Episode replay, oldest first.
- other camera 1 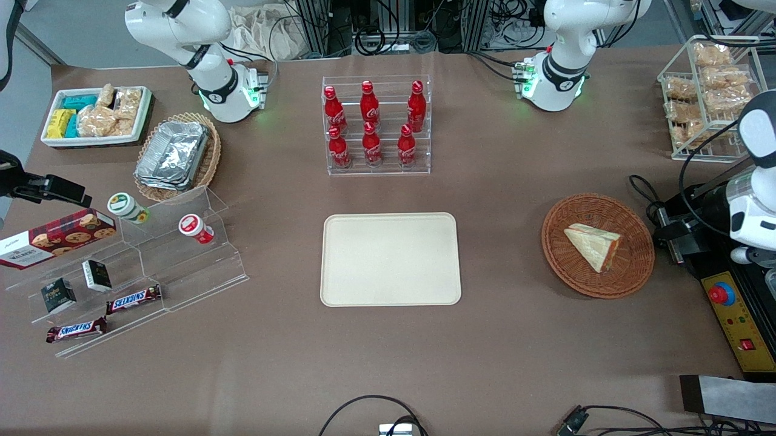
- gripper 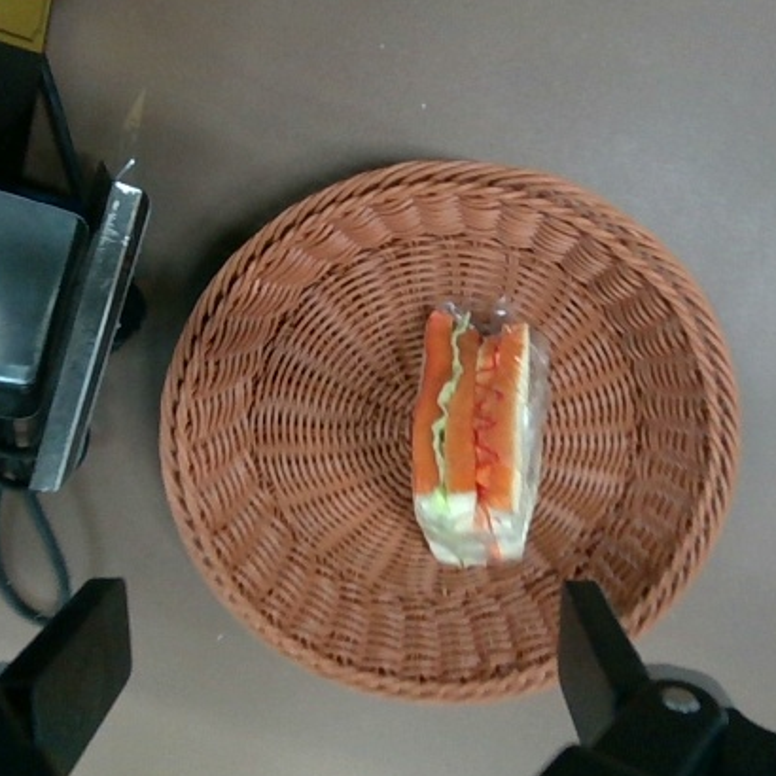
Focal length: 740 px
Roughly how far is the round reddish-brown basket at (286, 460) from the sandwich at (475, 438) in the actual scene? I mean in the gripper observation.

About 14.5 centimetres

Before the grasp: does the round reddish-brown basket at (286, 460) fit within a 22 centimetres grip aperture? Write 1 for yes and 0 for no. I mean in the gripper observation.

0

